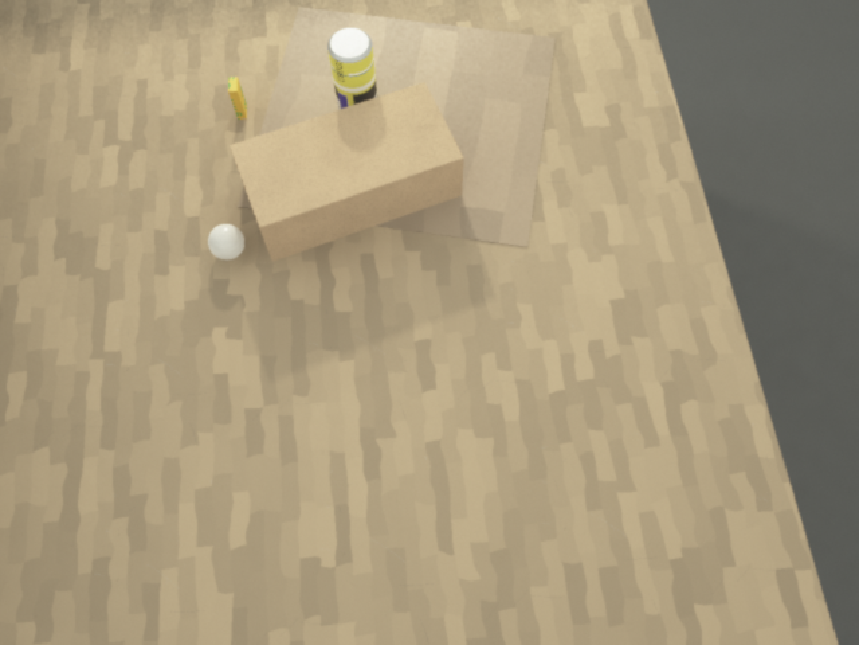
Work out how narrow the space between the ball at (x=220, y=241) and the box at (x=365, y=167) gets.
~2.2 centimetres

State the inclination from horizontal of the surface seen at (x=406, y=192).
~90 degrees

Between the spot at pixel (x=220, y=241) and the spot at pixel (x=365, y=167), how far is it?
~19.1 centimetres

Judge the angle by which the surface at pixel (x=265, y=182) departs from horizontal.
~0 degrees

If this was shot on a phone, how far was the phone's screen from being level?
~24 degrees

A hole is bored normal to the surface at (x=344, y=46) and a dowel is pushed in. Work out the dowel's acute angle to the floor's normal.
~0 degrees

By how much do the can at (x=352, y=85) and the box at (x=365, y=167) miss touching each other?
~1.7 centimetres

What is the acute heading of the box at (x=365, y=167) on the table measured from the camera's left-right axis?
~22 degrees

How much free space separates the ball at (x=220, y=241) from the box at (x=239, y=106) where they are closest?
~17.8 centimetres

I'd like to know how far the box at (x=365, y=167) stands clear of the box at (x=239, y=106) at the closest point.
~9.8 centimetres

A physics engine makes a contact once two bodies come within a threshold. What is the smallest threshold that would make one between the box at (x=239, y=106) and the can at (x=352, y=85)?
~12.3 centimetres

